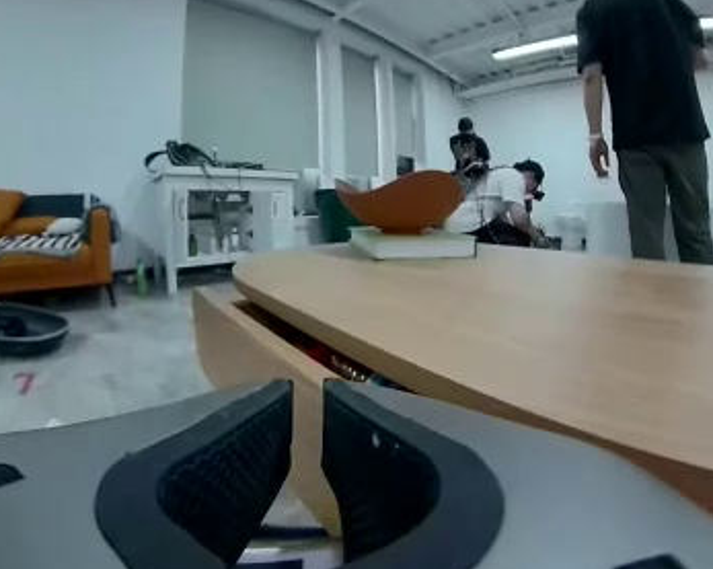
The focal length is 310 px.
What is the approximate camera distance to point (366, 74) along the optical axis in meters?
3.53

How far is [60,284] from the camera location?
1.14 meters

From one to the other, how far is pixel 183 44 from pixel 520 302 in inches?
120.05

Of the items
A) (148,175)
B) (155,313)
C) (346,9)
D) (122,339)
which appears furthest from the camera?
(346,9)

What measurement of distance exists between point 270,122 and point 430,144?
280.1cm

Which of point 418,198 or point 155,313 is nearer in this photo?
point 418,198

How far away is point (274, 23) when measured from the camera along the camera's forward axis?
8.005 feet

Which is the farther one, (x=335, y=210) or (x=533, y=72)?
(x=533, y=72)

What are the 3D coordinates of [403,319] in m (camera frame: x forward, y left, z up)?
(0.224, -0.033, -0.025)

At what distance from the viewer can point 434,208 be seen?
1.540ft

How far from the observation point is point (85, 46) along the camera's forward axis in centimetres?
127.9

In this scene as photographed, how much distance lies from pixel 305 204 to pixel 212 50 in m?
1.81

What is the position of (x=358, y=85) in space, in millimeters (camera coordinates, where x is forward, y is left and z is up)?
(3449, -101, 2503)

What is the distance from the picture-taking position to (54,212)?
1.40 meters

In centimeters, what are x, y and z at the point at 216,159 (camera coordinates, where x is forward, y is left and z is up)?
(238.6, 121.5, 109.2)

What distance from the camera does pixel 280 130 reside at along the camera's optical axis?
279.5cm

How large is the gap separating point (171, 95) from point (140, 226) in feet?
3.55

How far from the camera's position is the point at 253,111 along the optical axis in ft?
8.30

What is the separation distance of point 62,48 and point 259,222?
6.590 feet

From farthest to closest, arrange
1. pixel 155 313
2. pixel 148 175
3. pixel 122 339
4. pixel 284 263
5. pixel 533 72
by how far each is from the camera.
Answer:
pixel 533 72 > pixel 148 175 > pixel 155 313 > pixel 122 339 > pixel 284 263

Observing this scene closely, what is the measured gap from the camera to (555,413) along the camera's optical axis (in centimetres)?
11.6

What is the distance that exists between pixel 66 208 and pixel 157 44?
147.5cm

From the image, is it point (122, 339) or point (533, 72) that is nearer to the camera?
point (122, 339)
